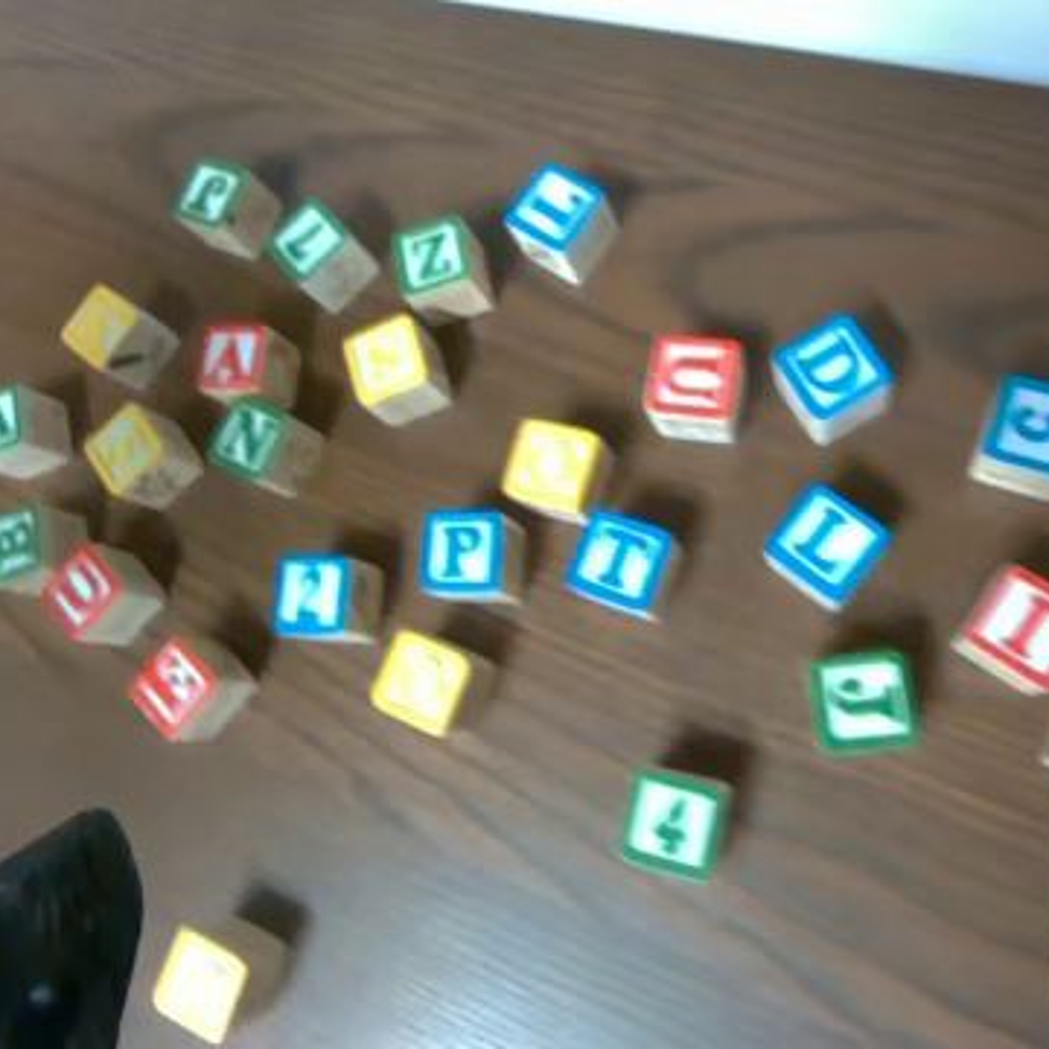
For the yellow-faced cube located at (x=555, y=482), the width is 1.4 inches.
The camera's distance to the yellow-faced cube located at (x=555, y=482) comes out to 13.7 inches.
